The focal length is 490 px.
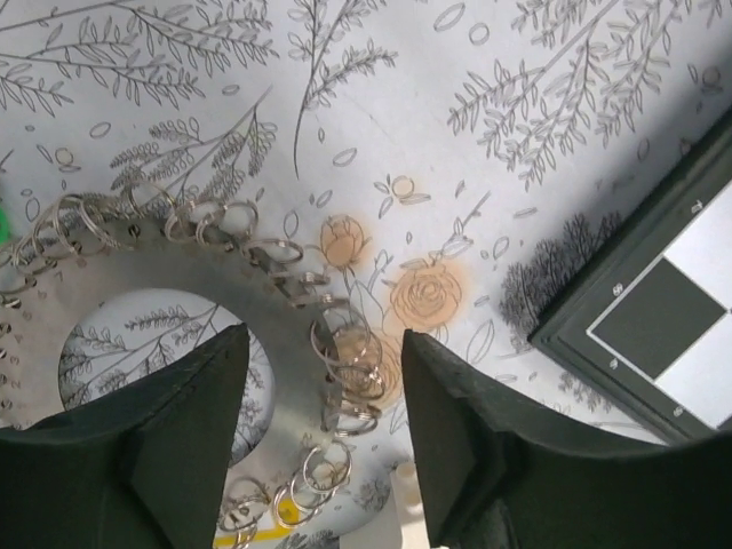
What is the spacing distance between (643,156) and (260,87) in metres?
0.14

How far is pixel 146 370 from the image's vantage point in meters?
0.19

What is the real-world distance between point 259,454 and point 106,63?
16.2cm

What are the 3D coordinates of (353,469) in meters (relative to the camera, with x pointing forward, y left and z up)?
(0.217, 0.006, -0.086)

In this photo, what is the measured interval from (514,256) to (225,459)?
126 mm

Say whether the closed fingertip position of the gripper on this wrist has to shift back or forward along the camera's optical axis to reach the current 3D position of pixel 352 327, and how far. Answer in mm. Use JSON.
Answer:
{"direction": "forward", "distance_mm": 46}

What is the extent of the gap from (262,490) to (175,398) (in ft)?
0.49

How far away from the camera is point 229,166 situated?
171mm

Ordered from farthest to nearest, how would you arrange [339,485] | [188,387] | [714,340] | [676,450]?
[339,485] → [714,340] → [188,387] → [676,450]

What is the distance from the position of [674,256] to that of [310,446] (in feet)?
0.51

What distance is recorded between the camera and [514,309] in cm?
19.8

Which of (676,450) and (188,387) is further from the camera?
(188,387)

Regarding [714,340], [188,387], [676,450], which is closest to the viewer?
[676,450]

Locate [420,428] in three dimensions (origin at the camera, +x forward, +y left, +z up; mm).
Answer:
(125, -13, -39)

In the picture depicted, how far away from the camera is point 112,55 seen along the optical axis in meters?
0.16

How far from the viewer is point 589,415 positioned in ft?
0.71

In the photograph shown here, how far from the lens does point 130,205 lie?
0.17 meters

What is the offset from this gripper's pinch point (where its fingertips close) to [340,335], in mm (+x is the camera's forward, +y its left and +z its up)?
(47, -3, -4)

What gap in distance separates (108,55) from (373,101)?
0.09 m

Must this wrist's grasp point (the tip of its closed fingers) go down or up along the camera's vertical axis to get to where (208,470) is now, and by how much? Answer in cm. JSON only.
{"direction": "down", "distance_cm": 2.4}

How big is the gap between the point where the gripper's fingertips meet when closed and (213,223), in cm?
6.3

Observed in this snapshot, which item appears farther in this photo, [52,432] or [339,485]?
[339,485]

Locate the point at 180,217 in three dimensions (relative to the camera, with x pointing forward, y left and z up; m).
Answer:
(0.174, 0.068, 0.021)

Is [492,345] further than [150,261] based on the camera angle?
Yes

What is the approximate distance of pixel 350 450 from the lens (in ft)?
0.70

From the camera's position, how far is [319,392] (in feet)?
0.66

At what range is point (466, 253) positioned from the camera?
189mm
